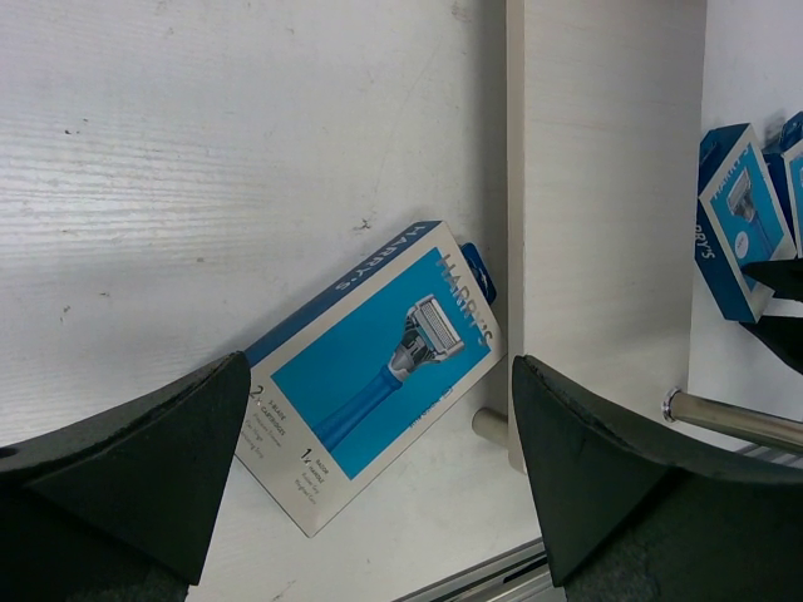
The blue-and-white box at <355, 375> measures 115 mm across.
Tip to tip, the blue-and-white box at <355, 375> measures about 187 mm.
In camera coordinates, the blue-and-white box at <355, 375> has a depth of 305 mm.
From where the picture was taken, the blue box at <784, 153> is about 542 mm away.
